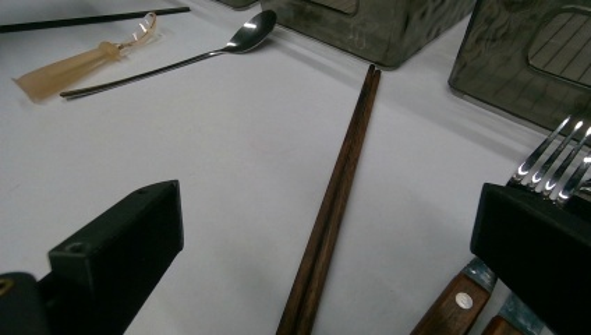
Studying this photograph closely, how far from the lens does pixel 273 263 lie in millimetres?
137

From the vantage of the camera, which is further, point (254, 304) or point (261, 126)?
point (261, 126)

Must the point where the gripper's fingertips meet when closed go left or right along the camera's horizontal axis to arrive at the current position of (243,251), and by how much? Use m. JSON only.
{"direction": "left", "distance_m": 0.033}

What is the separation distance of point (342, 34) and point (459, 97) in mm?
96

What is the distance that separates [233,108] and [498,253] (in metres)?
0.17

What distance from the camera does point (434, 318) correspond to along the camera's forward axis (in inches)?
4.35

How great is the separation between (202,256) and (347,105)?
12.8 cm

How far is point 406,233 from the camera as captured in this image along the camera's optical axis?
0.14 m

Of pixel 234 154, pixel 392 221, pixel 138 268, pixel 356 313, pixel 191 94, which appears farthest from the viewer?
pixel 191 94

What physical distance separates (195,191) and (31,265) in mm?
84

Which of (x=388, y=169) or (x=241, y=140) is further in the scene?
(x=241, y=140)

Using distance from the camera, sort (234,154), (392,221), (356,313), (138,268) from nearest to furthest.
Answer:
(138,268), (356,313), (392,221), (234,154)

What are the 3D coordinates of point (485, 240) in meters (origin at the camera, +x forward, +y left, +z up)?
(0.085, -0.054, -0.020)

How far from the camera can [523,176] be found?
0.15 metres

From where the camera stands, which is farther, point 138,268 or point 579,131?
point 579,131

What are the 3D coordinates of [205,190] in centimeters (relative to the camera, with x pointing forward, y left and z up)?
(16.7, 4.9, -1.2)

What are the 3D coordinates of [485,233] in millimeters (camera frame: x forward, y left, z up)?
(85, -54, -18)

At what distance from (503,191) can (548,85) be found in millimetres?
118

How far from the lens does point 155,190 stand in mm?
77

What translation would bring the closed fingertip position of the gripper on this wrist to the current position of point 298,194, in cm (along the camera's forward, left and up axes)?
(4.7, 0.7, -0.6)

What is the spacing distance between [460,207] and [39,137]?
0.891ft

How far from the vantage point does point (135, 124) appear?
0.21 m

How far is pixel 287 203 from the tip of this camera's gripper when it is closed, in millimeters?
47

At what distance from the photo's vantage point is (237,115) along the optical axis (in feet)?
0.67

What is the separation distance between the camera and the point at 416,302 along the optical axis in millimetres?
121

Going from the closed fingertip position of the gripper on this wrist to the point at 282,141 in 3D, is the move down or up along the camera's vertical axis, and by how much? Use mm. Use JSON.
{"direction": "up", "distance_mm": 25}

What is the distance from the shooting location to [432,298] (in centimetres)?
12.1
